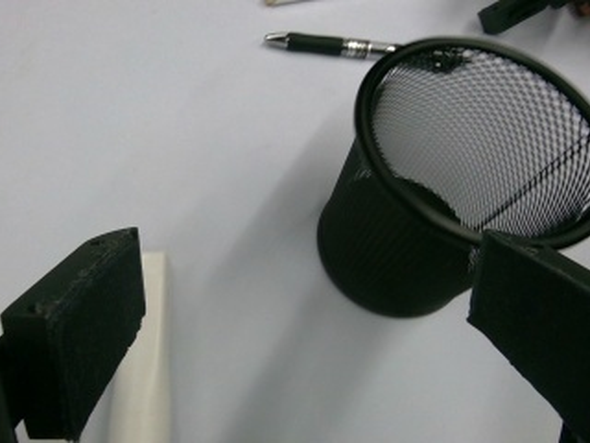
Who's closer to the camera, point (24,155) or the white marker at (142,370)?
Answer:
the white marker at (142,370)
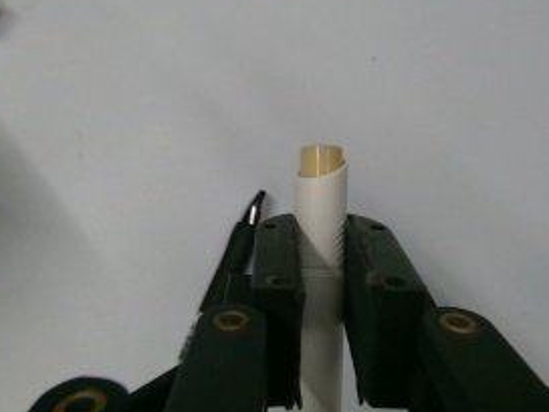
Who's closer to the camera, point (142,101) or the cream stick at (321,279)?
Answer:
the cream stick at (321,279)
